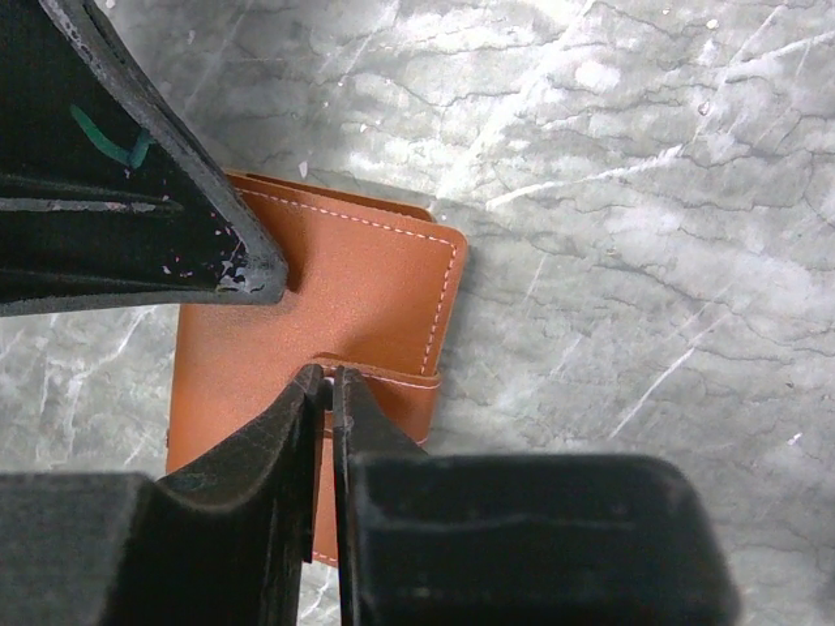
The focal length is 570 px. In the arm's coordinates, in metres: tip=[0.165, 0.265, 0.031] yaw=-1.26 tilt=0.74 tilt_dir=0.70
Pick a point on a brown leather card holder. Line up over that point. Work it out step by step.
Brown leather card holder: at (359, 318)
Going straight down, the gripper lands at: (360, 356)
Gap right in the image ≈ 0.004 m
Gap up in the image ≈ 0.016 m
Image right, in the arm's axes = (cos(yaw), sin(yaw)) = (cos(-1.26), sin(-1.26)) = (0.306, -0.952)
Image up, in the arm's axes = (-sin(yaw), cos(yaw)) = (0.952, 0.306)
Move = gap right * image right + gap up * image up = 0.004 * (0.306, -0.952) + 0.016 * (0.952, 0.306) = (0.016, 0.001) m
Target = tip + move = (0.165, 0.265) + (0.016, 0.001) = (0.181, 0.266) m
Length of the move = sqrt(0.016^2 + 0.001^2) = 0.016 m
Already lined up (within 0.02 m)? 0.016 < 0.02, so yes
